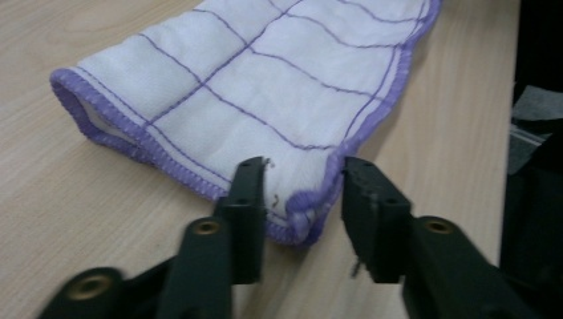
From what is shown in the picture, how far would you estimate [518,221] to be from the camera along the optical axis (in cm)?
23.2

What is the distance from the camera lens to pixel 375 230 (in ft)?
0.229

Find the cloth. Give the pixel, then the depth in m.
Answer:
(254, 87), 0.141 m

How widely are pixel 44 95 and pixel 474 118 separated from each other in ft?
0.782

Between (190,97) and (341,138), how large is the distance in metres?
0.066

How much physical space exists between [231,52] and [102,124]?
7.2 cm

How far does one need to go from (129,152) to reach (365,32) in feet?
0.519

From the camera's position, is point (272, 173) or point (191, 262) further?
point (272, 173)

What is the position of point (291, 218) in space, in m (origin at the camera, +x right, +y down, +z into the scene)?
(0.003, 0.019, 0.092)

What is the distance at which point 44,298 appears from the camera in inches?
3.79

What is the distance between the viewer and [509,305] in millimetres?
47

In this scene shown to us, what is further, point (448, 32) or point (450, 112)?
point (448, 32)

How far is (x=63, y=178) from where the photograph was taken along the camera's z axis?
120 millimetres

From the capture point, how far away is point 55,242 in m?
0.106

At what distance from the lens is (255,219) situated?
0.232 feet

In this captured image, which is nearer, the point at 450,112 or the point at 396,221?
the point at 396,221

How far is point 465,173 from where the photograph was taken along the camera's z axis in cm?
15.0

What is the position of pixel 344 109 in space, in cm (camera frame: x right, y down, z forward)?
(3.0, -2.4, 13.8)
